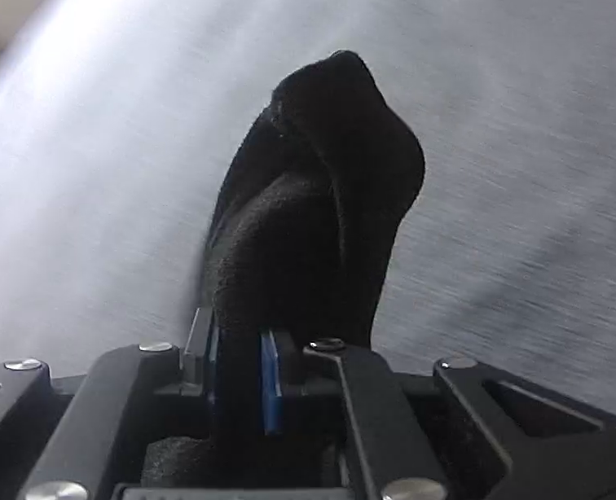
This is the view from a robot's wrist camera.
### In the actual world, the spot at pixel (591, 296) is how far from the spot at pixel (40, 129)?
approx. 30.8 inches

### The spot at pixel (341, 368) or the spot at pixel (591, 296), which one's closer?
the spot at pixel (341, 368)

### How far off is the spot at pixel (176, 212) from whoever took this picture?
approx. 15.7 inches

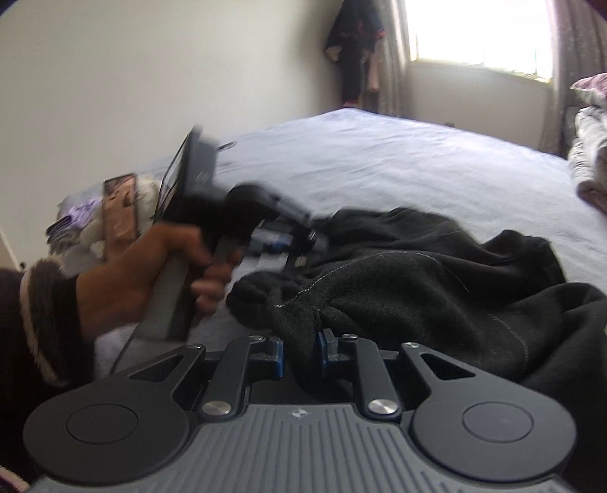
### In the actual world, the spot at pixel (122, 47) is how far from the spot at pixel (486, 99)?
approx. 106.7 inches

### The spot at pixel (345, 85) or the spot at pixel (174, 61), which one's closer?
the spot at pixel (174, 61)

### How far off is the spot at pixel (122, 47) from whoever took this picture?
approx. 42.2 inches

